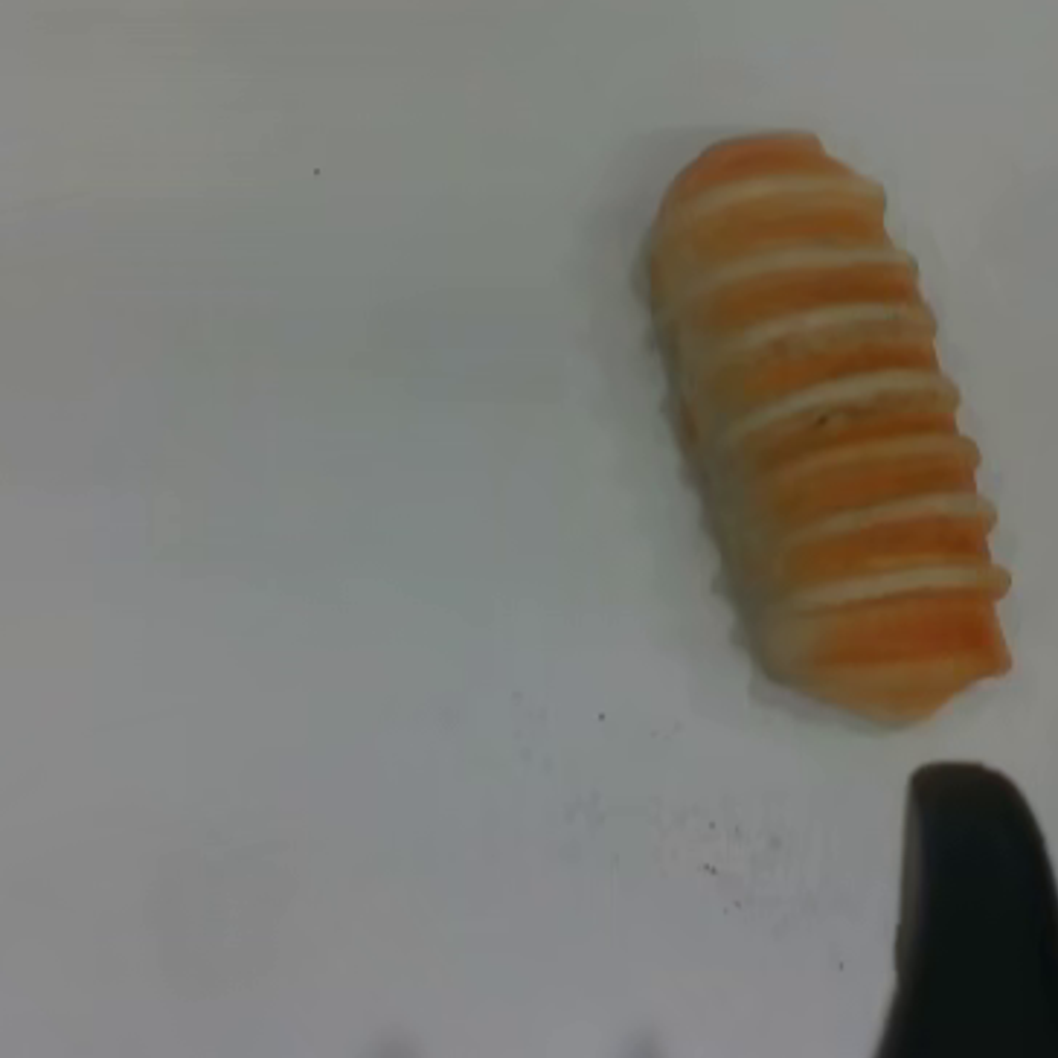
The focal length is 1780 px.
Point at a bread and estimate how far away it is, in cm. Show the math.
Location: (835, 460)
Edge pixels: (728, 140), (921, 716)
Span in pixels = sqrt((921 - 728)^2 + (716 - 140)^2) = 607 px
Physical span: about 12.9 cm
Distance from the camera = focal length * physical span / span in pixels = 1780 * 12.9 / 607 = 37.8 cm
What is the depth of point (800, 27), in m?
0.448
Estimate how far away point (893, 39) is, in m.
0.451
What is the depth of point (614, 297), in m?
0.410
